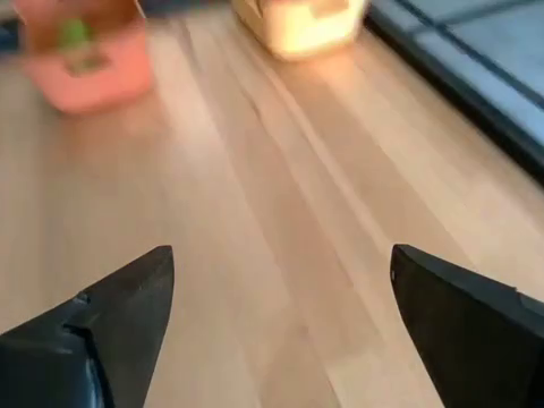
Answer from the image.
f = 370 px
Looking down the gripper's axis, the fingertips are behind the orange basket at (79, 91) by 328 millimeters.
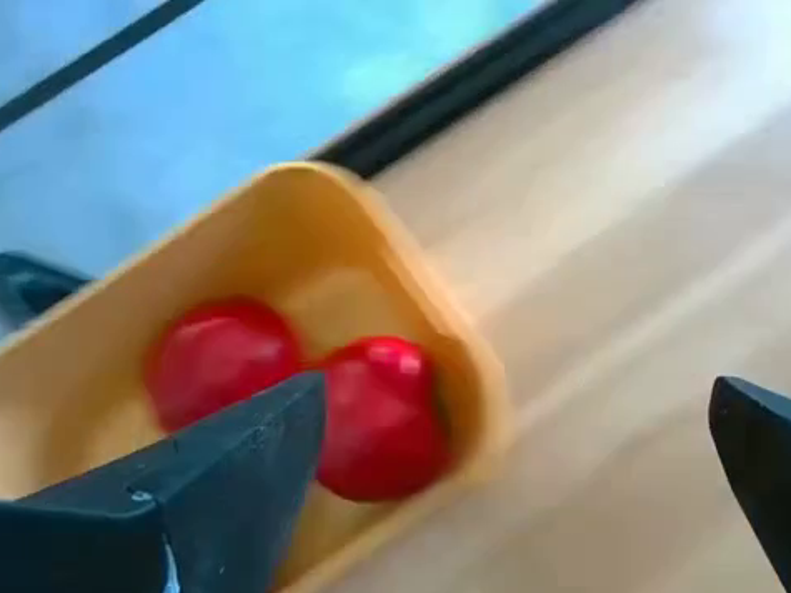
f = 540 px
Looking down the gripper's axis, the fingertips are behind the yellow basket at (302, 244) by 141 millimeters.
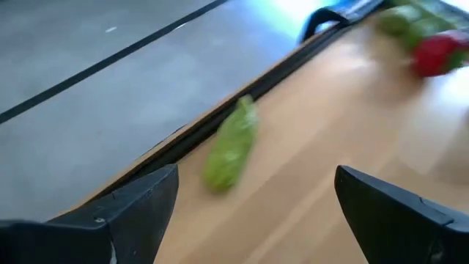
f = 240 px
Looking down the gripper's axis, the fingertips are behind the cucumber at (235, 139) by 179 millimeters.
